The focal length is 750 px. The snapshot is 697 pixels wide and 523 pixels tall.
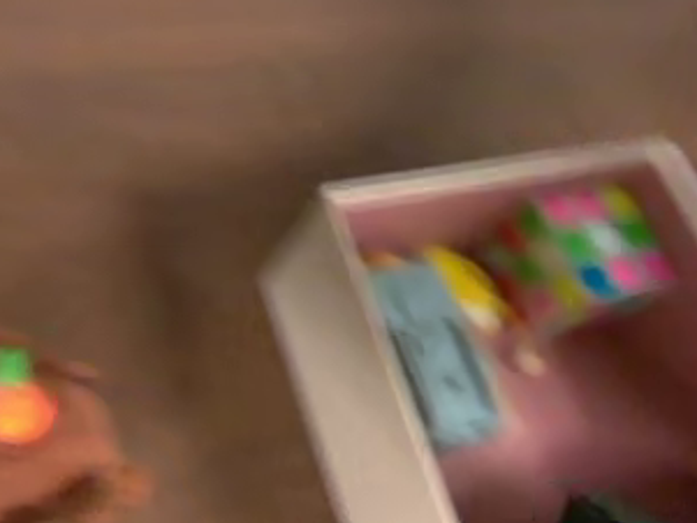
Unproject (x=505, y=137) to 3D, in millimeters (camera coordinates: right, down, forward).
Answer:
(93, -76, 489)

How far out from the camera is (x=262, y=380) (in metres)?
0.358

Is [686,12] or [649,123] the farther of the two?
[686,12]

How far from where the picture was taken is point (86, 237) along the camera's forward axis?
0.354 m

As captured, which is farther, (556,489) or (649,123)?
(649,123)

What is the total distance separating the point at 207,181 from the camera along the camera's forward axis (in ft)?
1.292

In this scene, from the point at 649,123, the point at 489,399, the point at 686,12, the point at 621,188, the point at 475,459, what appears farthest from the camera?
the point at 686,12

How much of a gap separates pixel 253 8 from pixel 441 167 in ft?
0.489

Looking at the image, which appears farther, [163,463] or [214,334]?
[214,334]

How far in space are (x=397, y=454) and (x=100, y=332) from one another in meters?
0.147

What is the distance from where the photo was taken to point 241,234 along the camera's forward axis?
0.389m

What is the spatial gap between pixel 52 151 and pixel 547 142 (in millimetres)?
303

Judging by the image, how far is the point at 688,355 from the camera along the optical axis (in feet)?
1.322

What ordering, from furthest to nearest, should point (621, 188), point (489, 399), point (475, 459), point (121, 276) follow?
point (621, 188), point (475, 459), point (121, 276), point (489, 399)

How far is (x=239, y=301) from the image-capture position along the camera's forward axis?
371 mm

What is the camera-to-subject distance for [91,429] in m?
0.234

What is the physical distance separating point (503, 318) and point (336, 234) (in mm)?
149

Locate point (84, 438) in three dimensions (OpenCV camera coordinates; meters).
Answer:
(-0.083, 0.056, 0.227)

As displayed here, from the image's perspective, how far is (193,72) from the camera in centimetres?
42.1

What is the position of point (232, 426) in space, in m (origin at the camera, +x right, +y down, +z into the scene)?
(-0.054, 0.076, 0.342)

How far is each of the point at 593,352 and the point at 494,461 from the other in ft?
0.306

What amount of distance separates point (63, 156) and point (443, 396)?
0.219 metres

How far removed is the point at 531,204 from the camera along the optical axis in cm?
39.5
